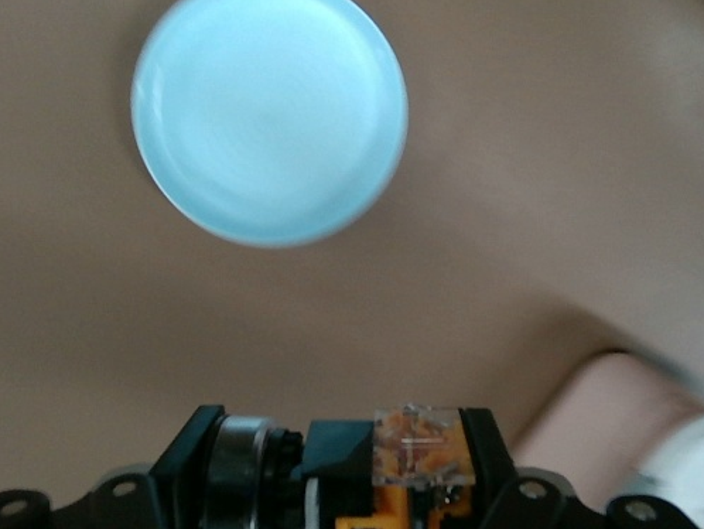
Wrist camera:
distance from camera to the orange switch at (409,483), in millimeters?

123mm

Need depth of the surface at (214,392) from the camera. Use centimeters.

48.2cm

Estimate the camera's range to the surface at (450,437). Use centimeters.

13.7cm

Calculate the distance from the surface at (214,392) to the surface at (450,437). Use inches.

14.9in

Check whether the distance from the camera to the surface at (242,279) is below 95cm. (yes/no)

Yes

